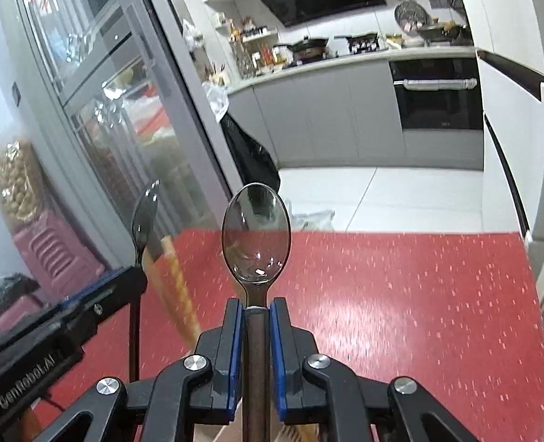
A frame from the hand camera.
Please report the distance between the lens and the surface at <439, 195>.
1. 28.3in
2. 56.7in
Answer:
2
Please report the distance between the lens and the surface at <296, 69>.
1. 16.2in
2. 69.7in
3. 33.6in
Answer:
2
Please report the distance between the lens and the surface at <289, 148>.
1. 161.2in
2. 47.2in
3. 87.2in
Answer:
3
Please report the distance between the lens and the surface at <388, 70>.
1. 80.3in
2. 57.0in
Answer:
2
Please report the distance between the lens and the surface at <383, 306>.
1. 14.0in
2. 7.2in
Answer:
1
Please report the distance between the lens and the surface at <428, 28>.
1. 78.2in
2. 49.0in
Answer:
2
